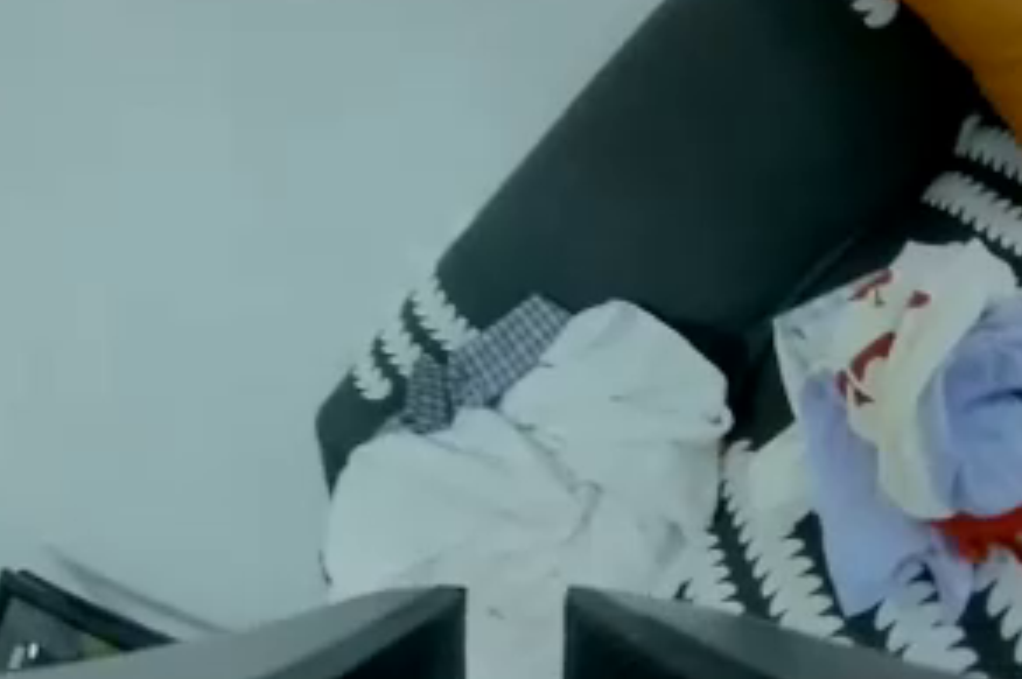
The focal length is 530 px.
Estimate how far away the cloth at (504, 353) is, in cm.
48.8
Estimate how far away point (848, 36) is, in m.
0.372
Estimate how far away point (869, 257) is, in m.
0.426
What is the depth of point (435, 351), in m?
0.525
